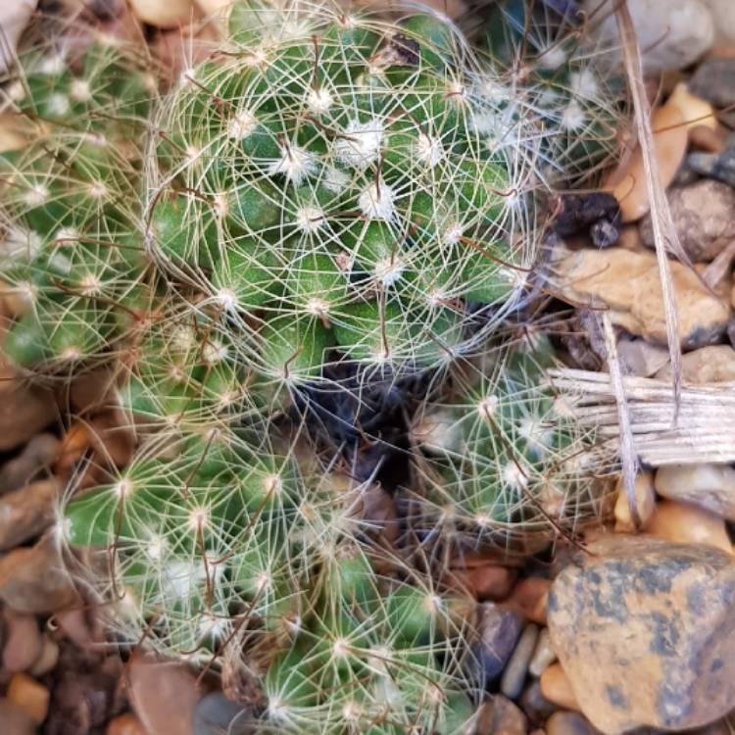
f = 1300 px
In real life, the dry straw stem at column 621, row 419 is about 3 cm long.
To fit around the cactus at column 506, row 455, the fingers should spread 3 cm.
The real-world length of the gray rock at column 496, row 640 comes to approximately 1 cm.
